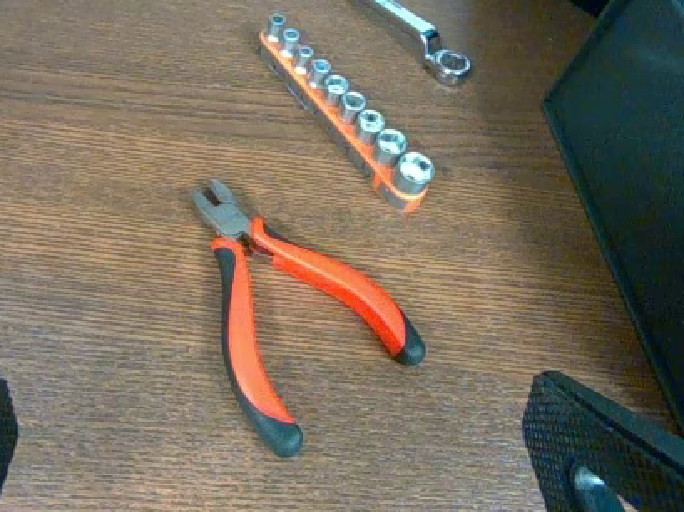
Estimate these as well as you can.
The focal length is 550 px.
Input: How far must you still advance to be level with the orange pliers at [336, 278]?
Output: Around 10.4 centimetres
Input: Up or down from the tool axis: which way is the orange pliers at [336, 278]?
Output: Down
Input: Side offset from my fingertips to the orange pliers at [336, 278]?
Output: Right: 2.5 centimetres
